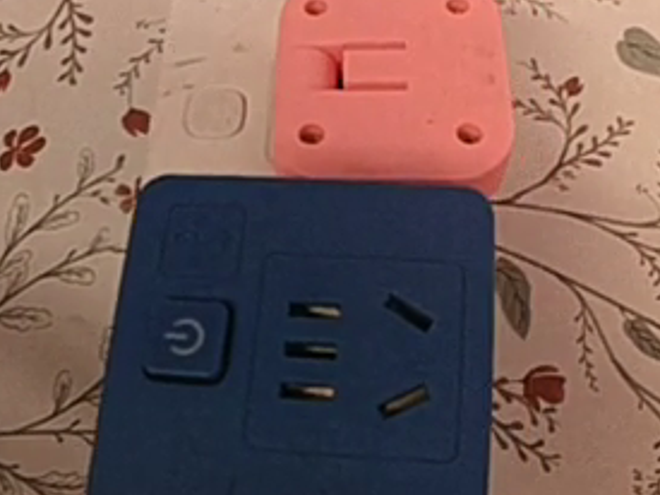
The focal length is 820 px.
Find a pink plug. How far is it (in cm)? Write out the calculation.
Pixel: (392, 61)
Endpoints: (278, 65), (507, 88)
Span in the image = sqrt((507 - 278)**2 + (88 - 65)**2) = 230 px
Physical span ~ 5.4 cm
Distance from the camera = focal length * physical span / span in the image = 820 * 5.4 / 230 = 19.3 cm
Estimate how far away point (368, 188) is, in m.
0.129
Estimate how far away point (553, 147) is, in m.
0.225
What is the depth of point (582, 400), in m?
0.200
